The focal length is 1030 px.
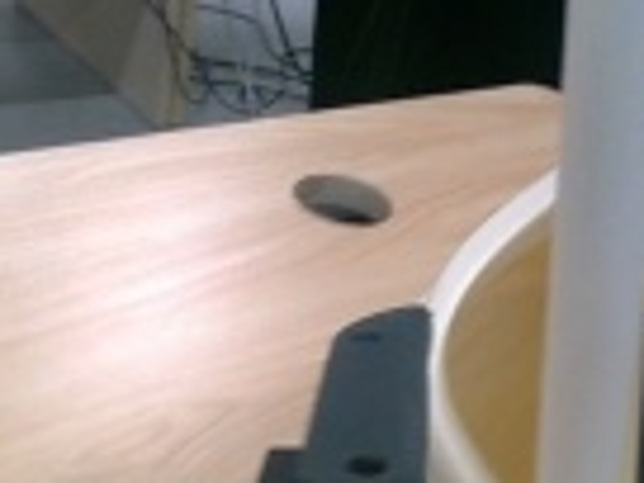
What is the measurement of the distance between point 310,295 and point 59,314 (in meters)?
0.101

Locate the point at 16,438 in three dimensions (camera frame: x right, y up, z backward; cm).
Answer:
(-9.6, -6.3, -33.4)

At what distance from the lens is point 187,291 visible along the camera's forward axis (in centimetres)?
42.1

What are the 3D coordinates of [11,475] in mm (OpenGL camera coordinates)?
(-94, -72, -320)

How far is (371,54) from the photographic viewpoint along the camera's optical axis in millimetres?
1620

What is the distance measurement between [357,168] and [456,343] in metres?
0.369

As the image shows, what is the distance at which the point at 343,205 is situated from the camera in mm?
505

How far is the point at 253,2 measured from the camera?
215.4cm

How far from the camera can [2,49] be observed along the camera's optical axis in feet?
6.541

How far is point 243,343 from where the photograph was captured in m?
0.399

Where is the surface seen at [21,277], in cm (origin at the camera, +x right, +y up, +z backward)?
(-11.4, -1.5, -40.8)

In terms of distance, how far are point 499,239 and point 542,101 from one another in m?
0.512

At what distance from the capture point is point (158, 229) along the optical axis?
45.6 centimetres

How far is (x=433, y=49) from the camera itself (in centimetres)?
165.1

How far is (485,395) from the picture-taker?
190 mm
